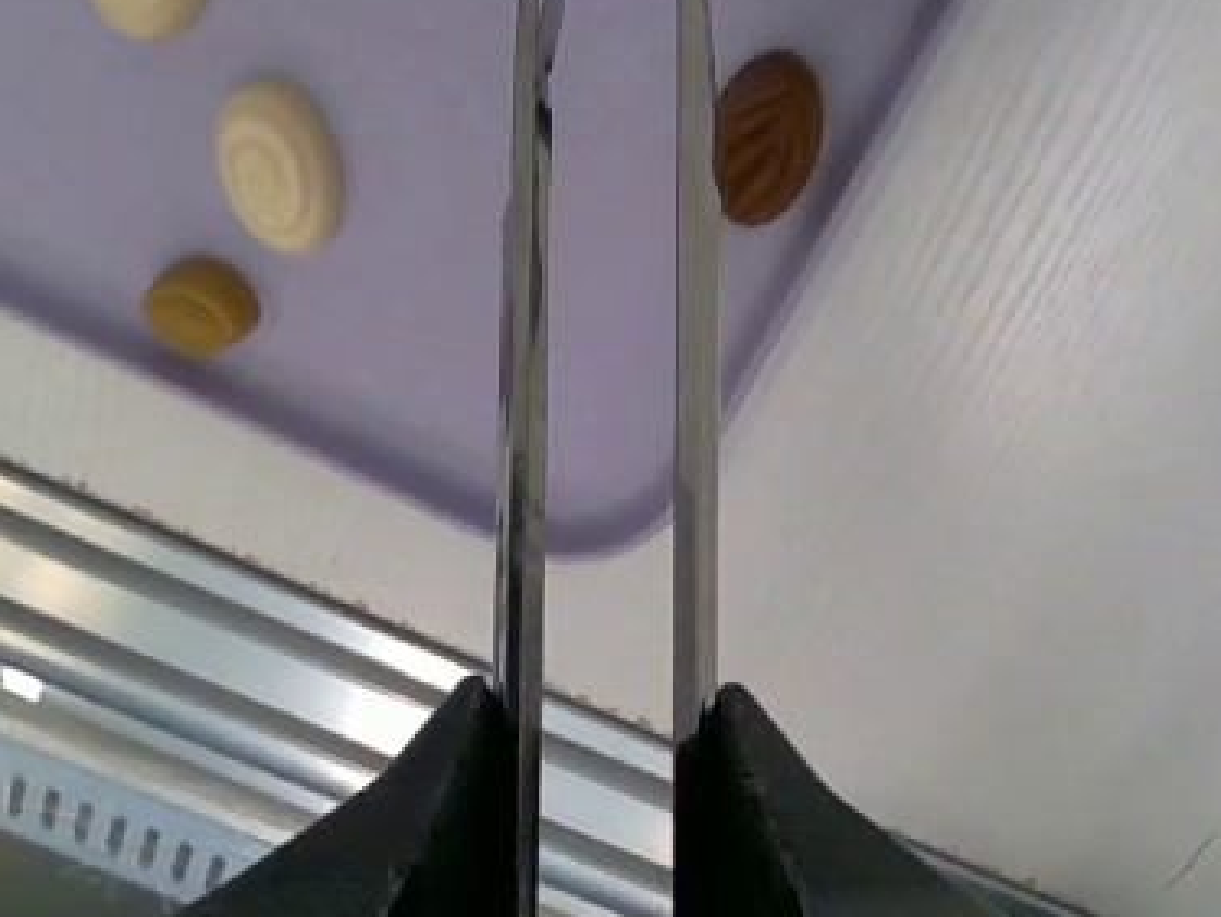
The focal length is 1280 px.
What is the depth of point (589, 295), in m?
0.296
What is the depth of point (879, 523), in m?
0.317
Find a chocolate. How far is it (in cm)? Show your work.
Position in the image: (772, 109)
Edge pixels: (770, 53), (770, 223)
Apparent size = 223 - 53 = 170 px
True size ~ 3.4 cm
Distance from the camera = focal length * true size / apparent size = 1280 * 3.4 / 170 = 25.6 cm
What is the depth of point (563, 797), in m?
0.372
